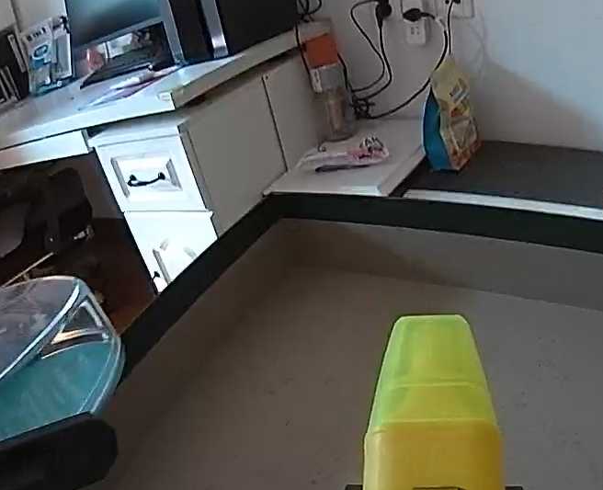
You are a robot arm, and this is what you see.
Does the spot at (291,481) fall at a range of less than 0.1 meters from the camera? no
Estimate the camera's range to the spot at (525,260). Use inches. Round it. 11 inches
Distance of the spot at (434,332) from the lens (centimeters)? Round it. 12 centimeters
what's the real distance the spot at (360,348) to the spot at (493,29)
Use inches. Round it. 43 inches
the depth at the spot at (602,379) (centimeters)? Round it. 23 centimeters
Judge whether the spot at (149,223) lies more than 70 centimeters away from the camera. yes
